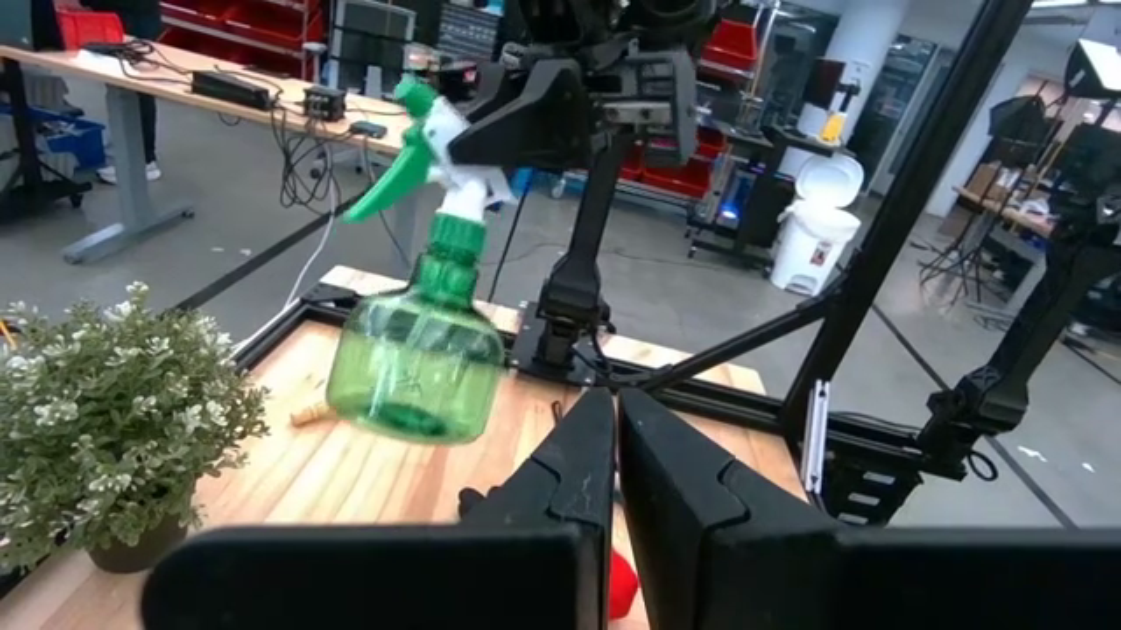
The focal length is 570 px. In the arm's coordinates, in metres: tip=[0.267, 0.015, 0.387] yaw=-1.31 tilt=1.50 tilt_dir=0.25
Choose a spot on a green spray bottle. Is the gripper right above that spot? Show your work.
Green spray bottle: pixel (417, 366)
Where the gripper would land: below the image
Gap right in the image ≈ -0.063 m
Gap up in the image ≈ 0.149 m
Image right, in the arm's axes = (cos(yaw), sin(yaw)) = (cos(-1.31), sin(-1.31)) = (0.258, -0.966)
Image up, in the arm's axes = (-sin(yaw), cos(yaw)) = (0.966, 0.258)
Move = gap right × image right + gap up × image up = -0.063 × (0.258, -0.966) + 0.149 × (0.966, 0.258) = (0.128, 0.099) m
Target = tip + move = (0.267, 0.015) + (0.128, 0.099) = (0.395, 0.114) m
Distance to move = √(0.128² + 0.099²) = 0.162 m
Lined up (within 0.02 m)? 0.162 ≥ 0.02, so no
